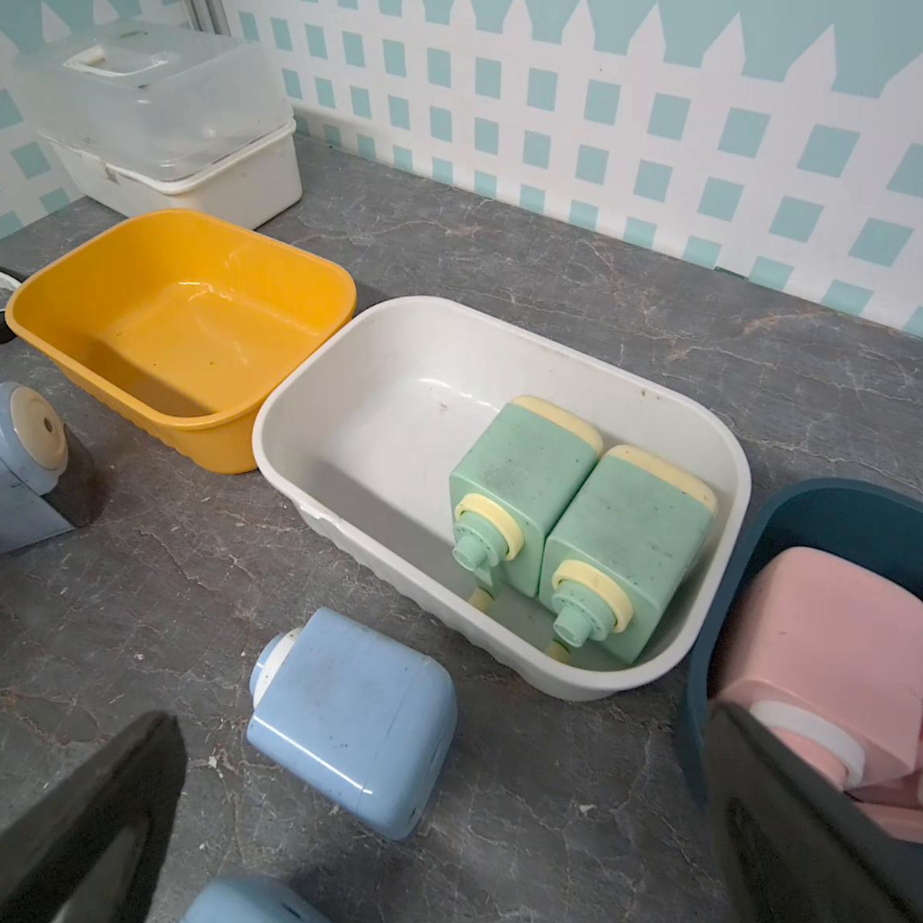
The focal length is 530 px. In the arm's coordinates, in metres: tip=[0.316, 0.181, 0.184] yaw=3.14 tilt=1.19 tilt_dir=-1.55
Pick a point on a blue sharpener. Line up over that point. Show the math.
Blue sharpener: at (355, 722)
Spot straight below the gripper: (458, 867)
Gap right in the picture: about -0.035 m
Gap up in the picture: about 0.031 m
Picture right, in the arm's axes = (cos(yaw), sin(yaw)) = (cos(3.14), sin(3.14)) = (-1.000, 0.002)
Picture up, in the arm's axes = (-sin(yaw), cos(yaw)) = (-0.002, -1.000)
Move = gap right * picture right + gap up * picture up = -0.035 * (-1.000, 0.002) + 0.031 * (-0.002, -1.000) = (0.035, -0.031) m
New position = tip + move = (0.316, 0.181) + (0.035, -0.031) = (0.351, 0.150) m
Length of the move = sqrt(0.035^2 + (-0.031)^2) = 0.047 m
Already lined up (within 0.02 m)? 0.047 >= 0.02, so no
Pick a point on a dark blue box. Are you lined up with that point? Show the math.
Dark blue box: at (852, 517)
Spot straight below the gripper: (458, 867)
Gap right in the picture: about 0.196 m
Gap up in the picture: about 0.124 m
Picture right, in the arm's axes = (cos(yaw), sin(yaw)) = (cos(3.14), sin(3.14)) = (-1.000, 0.002)
Picture up, in the arm's axes = (-sin(yaw), cos(yaw)) = (-0.002, -1.000)
Move = gap right * picture right + gap up * picture up = 0.196 * (-1.000, 0.002) + 0.124 * (-0.002, -1.000) = (-0.196, -0.124) m
New position = tip + move = (0.316, 0.181) + (-0.196, -0.124) = (0.120, 0.057) m
Length of the move = sqrt((-0.196)^2 + (-0.124)^2) = 0.232 m
Lined up (within 0.02 m)? 0.232 >= 0.02, so no
